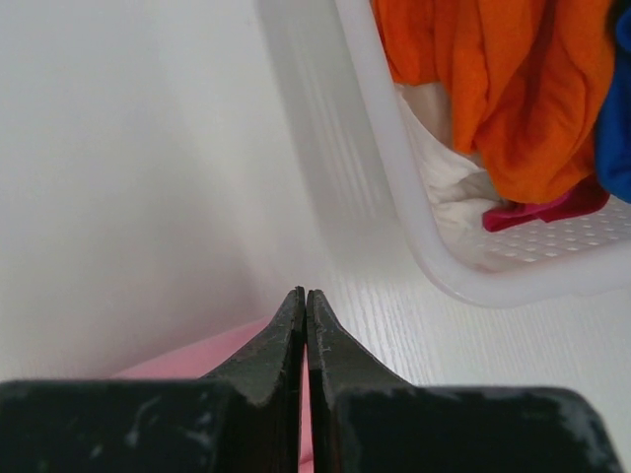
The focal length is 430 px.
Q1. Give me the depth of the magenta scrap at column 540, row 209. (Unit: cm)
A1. ~21.8 cm

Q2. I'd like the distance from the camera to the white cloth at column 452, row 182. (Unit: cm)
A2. ~22.0 cm

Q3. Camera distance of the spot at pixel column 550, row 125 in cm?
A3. ~17.8 cm

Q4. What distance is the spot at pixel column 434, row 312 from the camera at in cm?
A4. ~27.1 cm

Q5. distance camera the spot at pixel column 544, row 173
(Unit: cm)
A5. ~18.7 cm

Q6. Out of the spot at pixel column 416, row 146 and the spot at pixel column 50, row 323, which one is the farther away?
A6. The spot at pixel column 50, row 323

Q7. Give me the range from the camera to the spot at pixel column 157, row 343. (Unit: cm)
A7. ~25.5 cm

